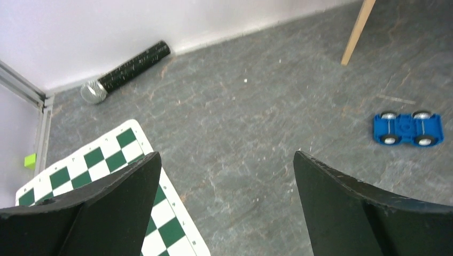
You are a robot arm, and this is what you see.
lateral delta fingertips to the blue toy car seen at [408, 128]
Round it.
right 31 cm
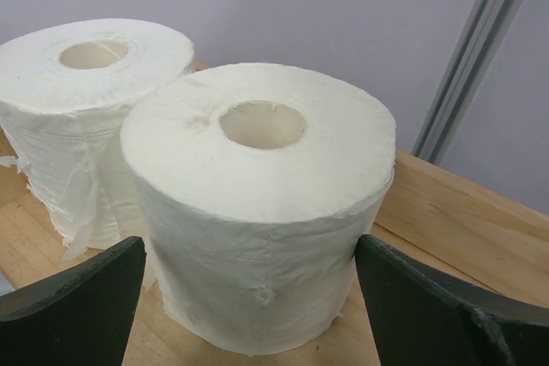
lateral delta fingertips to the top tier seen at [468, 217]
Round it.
right 12 cm
